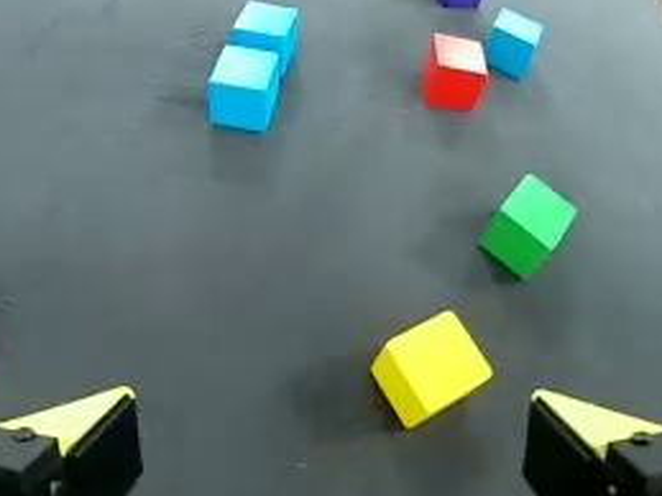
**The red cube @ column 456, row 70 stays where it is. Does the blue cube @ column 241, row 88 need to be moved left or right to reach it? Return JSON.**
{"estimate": "right"}

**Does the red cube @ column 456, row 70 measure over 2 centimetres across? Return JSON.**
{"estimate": true}

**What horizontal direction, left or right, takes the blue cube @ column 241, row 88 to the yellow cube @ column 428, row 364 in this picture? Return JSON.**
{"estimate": "right"}

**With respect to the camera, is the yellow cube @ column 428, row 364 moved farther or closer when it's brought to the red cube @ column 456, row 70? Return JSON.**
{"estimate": "farther"}

